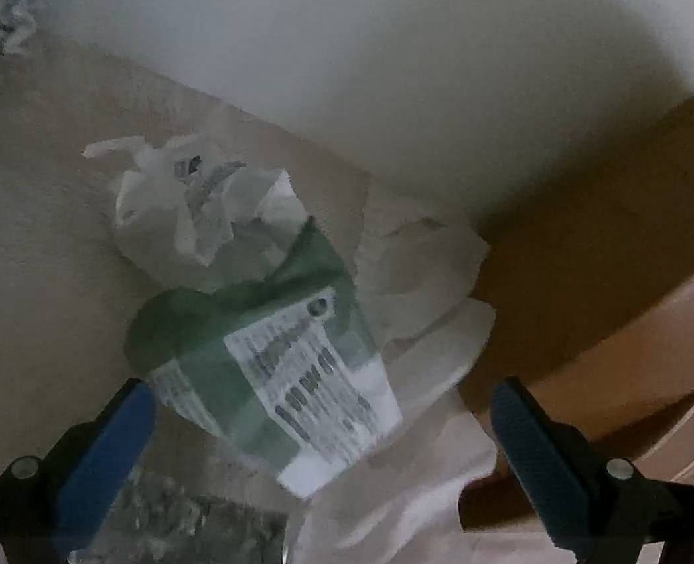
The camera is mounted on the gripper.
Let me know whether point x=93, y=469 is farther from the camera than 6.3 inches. No.
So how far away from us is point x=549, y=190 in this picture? Its depth is about 8.2 inches.
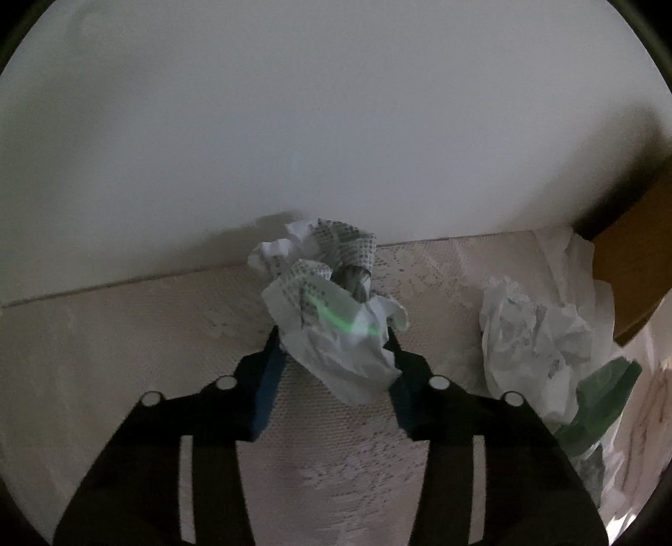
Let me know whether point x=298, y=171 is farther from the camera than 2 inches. Yes.
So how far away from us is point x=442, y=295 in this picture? Its depth is about 5.3 inches.
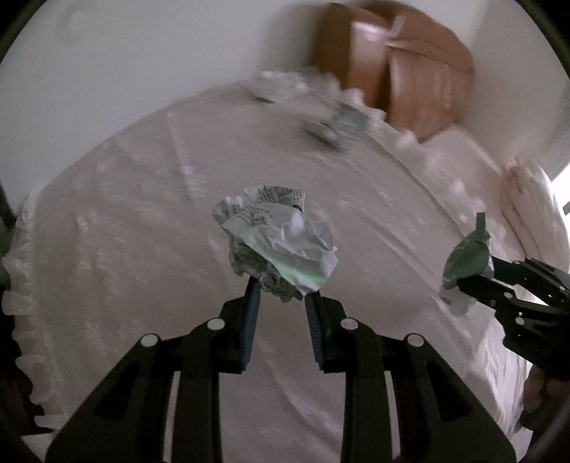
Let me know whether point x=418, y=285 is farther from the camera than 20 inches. No.
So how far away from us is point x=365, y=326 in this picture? Its depth is about 3.0 inches.
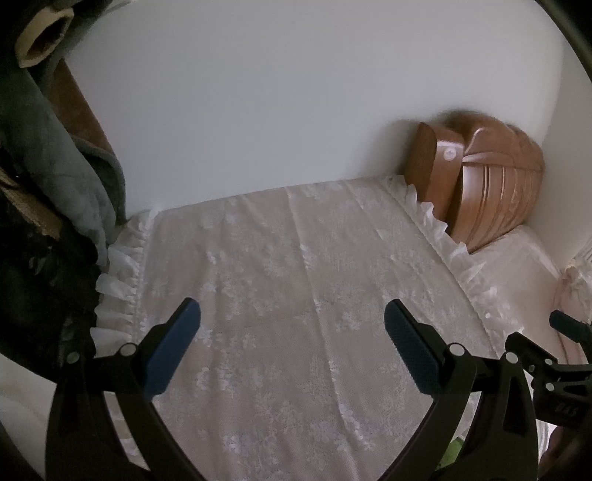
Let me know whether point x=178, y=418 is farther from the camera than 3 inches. Yes.
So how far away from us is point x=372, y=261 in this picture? Its depth is about 15.4 inches.
